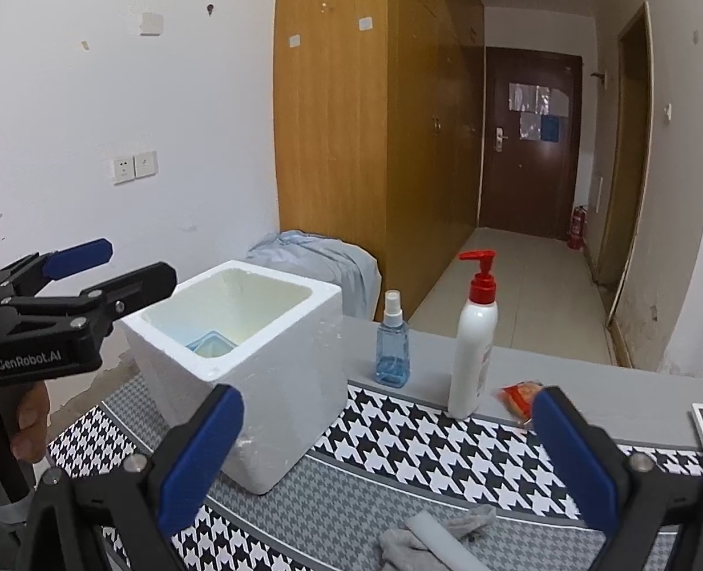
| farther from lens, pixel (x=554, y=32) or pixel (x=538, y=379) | Pixel (x=554, y=32). |
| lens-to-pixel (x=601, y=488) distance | 5.5 cm. |
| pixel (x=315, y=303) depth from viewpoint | 32.4 cm. |
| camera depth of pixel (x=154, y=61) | 90.4 cm. |
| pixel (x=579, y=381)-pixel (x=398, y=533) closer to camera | Pixel (x=398, y=533). |
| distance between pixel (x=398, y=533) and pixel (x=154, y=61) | 140.9 cm. |
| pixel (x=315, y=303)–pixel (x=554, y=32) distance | 393.2 cm. |
